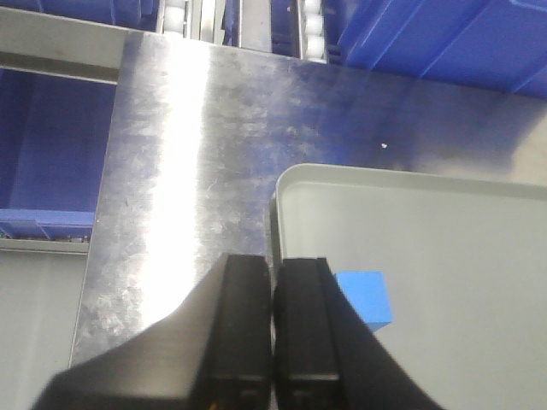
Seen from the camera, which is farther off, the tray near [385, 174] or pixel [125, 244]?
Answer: The tray near [385, 174]
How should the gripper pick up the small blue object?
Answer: Open the fingers, lower them on either side of it, close gently and lift it straight up.
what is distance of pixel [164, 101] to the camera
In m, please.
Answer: Roughly 0.38 m
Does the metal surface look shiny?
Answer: Yes, it reflects light.
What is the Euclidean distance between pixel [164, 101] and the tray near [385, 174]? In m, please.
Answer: Roughly 0.21 m
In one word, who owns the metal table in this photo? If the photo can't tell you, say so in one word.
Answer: Unknown
